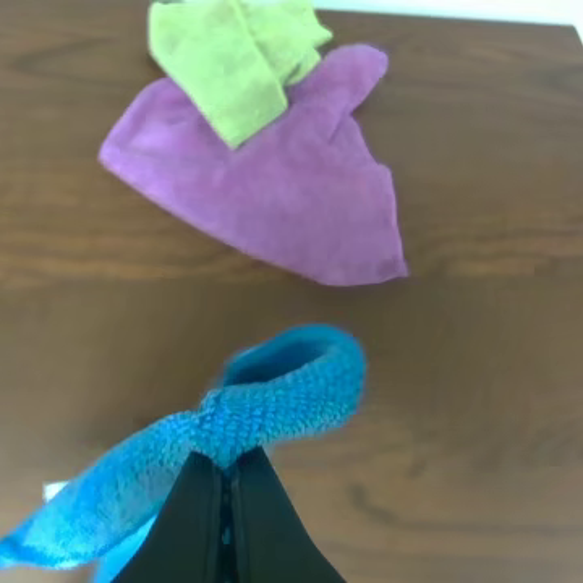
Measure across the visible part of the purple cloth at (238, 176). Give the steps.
Real size ≈ 23.9 cm
Endpoints: (133, 186), (376, 163)
Size in pixels = √((376 − 133)² + (186 − 163)²) = 244 px
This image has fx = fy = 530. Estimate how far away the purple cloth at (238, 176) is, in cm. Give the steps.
Depth = focal length × real size ÷ size in pixels = 530 × 23.9 ÷ 244 = 51.9 cm
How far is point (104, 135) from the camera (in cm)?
51.2
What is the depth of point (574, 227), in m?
0.55
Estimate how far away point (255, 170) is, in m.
0.51
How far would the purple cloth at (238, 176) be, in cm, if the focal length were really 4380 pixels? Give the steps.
Depth = focal length × real size ÷ size in pixels = 4380 × 23.9 ÷ 244 = 429.0 cm
